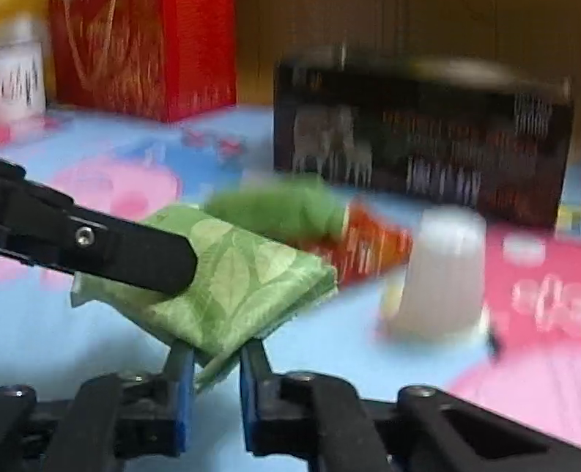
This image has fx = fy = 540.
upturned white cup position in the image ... 439,280
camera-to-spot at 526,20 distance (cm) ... 43.4
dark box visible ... yes
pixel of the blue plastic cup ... blue plastic cup not visible
